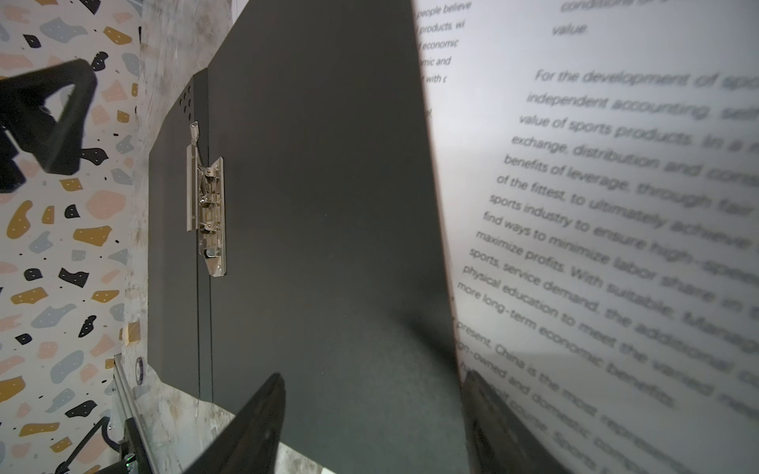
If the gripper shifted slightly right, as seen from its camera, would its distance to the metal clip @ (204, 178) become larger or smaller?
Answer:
Larger
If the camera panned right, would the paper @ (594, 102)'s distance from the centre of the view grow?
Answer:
No
